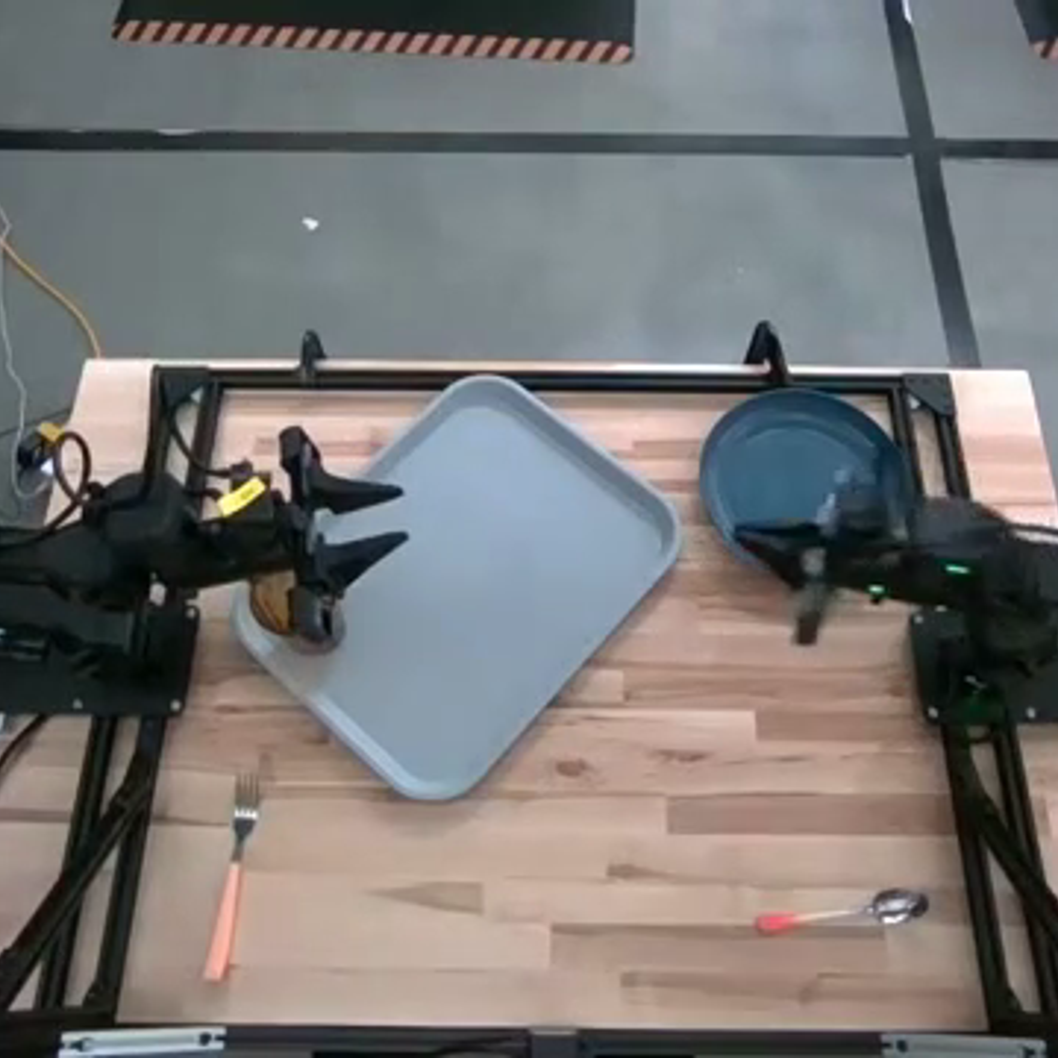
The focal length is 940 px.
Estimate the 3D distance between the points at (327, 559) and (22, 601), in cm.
33.3
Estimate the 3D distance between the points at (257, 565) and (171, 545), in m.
0.071
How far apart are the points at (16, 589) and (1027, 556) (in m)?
0.905
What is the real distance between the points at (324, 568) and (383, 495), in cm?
8.2
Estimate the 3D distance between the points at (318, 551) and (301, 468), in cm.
9.4
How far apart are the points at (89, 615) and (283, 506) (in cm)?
26.6
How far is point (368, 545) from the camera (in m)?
0.757
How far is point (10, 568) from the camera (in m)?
0.747
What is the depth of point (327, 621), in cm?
77.6
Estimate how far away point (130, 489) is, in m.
0.702
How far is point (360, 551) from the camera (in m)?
0.755
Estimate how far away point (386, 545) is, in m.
0.759
